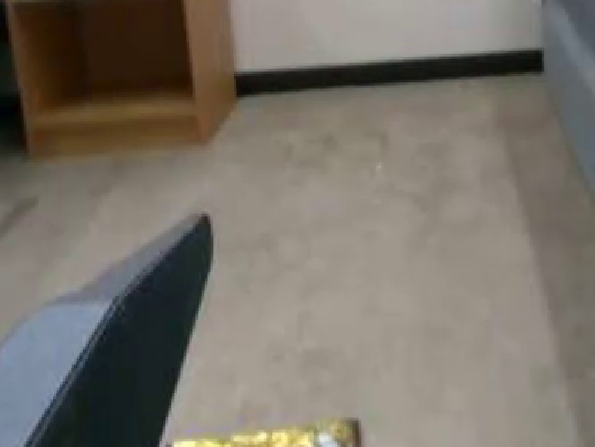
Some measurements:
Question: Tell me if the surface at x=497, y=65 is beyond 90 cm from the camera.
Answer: Yes.

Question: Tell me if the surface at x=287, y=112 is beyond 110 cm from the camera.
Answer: Yes.

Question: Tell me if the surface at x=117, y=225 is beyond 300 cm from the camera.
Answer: No.

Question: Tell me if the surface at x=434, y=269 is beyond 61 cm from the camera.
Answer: Yes.

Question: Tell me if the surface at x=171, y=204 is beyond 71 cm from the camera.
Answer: Yes.

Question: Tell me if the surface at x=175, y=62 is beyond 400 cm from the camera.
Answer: No.

